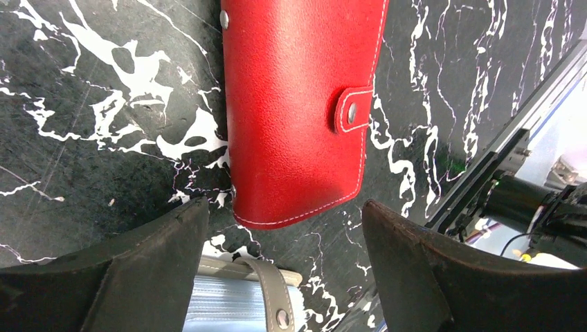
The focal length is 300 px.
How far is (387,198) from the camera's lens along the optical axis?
10.11 inches

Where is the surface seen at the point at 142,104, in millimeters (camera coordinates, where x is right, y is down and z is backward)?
(-58, -26, -118)

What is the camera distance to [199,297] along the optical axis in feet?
0.482

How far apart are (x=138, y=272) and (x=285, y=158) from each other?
69 mm

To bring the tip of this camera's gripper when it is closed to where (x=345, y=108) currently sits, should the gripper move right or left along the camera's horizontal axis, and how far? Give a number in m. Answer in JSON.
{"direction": "right", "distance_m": 0.027}

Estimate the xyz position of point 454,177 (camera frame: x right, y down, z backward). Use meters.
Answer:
(0.183, 0.009, -0.327)

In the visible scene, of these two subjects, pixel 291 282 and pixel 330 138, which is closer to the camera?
pixel 330 138

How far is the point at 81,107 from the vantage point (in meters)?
0.107

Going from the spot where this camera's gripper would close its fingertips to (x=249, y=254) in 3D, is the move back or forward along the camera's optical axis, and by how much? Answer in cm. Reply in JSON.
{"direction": "forward", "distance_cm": 3.5}

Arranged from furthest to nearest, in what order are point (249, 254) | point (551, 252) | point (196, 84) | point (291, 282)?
1. point (551, 252)
2. point (291, 282)
3. point (249, 254)
4. point (196, 84)

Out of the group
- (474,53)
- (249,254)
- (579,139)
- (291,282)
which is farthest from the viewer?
(579,139)

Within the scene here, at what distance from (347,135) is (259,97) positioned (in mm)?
51

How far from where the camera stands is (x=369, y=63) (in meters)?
0.137

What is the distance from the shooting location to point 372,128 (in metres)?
0.210

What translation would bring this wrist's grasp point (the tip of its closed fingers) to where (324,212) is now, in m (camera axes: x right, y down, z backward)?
(0.029, 0.014, -0.064)

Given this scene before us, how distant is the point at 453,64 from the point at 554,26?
0.699ft

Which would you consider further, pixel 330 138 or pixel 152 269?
pixel 330 138

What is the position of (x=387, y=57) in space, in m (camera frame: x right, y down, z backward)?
(0.064, -0.072, -0.192)

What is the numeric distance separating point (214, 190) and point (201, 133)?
0.032m

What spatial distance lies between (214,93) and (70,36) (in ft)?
0.177

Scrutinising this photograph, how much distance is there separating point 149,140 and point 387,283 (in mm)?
111

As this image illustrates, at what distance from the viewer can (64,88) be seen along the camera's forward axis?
102mm

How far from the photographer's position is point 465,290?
6.3cm

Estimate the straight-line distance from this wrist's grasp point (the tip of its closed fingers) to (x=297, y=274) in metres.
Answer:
0.087

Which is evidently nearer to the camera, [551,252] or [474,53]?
[474,53]

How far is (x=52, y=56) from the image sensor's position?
0.319ft

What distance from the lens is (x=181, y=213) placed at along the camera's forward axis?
118mm
